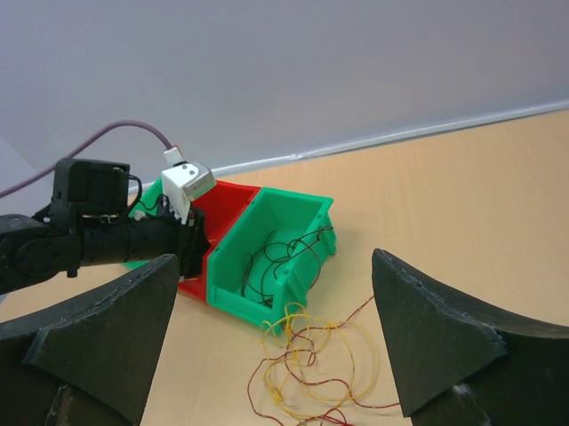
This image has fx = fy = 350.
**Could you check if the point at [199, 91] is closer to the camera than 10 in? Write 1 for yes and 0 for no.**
0

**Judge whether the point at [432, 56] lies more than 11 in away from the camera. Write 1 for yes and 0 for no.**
1

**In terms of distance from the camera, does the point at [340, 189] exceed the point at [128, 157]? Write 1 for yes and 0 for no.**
0

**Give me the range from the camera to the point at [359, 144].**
26.1 in.

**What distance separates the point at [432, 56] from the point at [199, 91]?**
15.7 in.

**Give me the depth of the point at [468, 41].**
20.3 in.

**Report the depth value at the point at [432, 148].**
23.3 in.

